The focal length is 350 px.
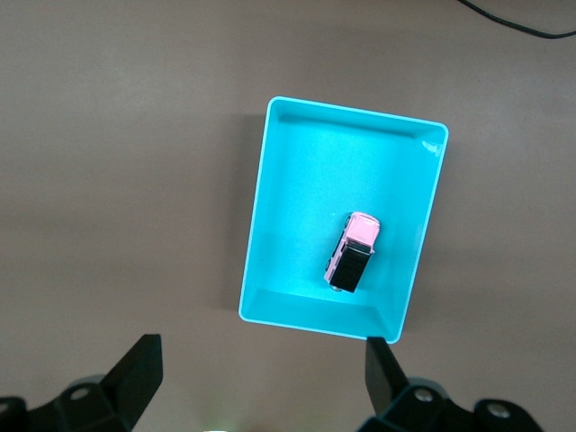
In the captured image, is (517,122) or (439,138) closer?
(439,138)

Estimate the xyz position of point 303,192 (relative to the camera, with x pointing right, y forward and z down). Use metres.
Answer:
(0.022, 0.576, -0.042)

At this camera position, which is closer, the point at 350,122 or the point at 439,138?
the point at 439,138

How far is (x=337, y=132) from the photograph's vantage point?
0.557 metres

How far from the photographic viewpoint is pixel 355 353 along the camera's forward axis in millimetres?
624

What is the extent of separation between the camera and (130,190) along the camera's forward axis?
0.583 m

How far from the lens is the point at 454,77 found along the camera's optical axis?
537mm

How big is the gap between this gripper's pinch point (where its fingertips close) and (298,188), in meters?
0.426

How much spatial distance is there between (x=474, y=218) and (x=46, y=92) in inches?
28.72

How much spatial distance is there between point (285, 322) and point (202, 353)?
21.3 centimetres

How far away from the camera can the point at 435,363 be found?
623 millimetres

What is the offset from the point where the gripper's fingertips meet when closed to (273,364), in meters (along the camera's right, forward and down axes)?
(-0.020, 0.469, 0.208)

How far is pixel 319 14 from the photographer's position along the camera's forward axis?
526 mm

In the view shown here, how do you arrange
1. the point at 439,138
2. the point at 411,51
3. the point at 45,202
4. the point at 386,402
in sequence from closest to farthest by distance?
the point at 386,402, the point at 439,138, the point at 411,51, the point at 45,202

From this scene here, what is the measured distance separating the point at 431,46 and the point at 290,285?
1.461 feet

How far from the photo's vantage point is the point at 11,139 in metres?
0.572

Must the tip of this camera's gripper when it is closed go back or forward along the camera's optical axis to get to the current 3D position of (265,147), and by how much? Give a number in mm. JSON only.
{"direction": "forward", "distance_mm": 306}

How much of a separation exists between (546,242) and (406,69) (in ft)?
1.219

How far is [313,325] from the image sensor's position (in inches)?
20.50

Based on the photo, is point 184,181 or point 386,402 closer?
point 386,402

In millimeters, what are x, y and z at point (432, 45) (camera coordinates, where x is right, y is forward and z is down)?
(218, 530, -264)

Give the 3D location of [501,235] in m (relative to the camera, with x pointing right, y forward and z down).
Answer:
(0.354, 0.578, 0.030)

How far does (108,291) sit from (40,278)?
124 mm

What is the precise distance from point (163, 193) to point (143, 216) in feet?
0.175

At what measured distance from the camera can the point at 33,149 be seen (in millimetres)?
574

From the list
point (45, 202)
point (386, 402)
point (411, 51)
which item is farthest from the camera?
point (45, 202)

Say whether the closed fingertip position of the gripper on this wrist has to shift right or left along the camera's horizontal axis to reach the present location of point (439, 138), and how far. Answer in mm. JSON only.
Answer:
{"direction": "right", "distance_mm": 213}
